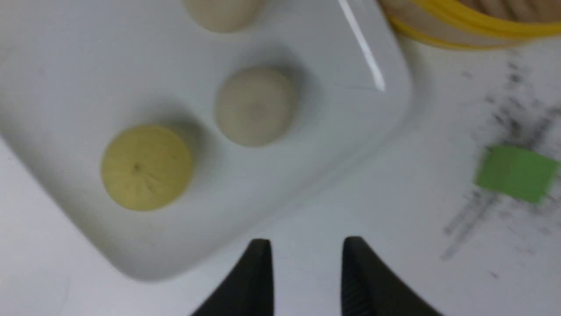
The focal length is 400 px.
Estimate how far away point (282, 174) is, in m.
0.288
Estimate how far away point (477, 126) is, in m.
0.303
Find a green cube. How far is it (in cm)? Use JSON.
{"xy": [517, 172], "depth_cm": 27.5}
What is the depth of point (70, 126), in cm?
27.2
